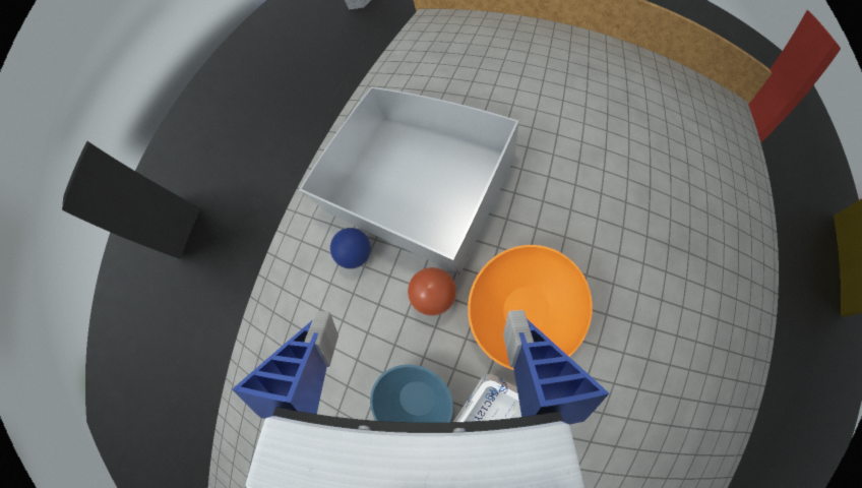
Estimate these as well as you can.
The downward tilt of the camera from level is 70°.
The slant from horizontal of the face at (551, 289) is 34°.
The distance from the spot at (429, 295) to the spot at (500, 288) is 11 cm.
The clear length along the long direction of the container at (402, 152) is 26 cm.
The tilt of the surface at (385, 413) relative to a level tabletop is 58°.
